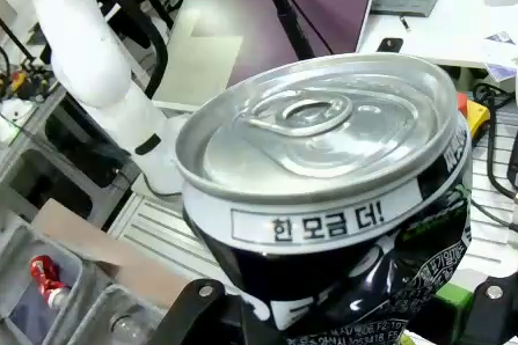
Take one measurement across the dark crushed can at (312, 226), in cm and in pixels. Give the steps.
Physical span ≈ 6.3 cm
Endpoints: (206, 241), (468, 205)
Span in the image = √((468 − 206)² + (241 − 205)²) = 264 px
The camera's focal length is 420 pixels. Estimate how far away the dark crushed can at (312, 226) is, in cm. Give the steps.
Distance from the camera = focal length × physical span ÷ span in the image = 420 × 6.3 ÷ 264 = 10.0 cm
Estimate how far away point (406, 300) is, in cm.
9.2
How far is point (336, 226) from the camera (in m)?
0.085
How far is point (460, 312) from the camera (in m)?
0.097
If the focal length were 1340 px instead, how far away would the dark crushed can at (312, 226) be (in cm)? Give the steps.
Distance from the camera = focal length × physical span ÷ span in the image = 1340 × 6.3 ÷ 264 = 32.0 cm
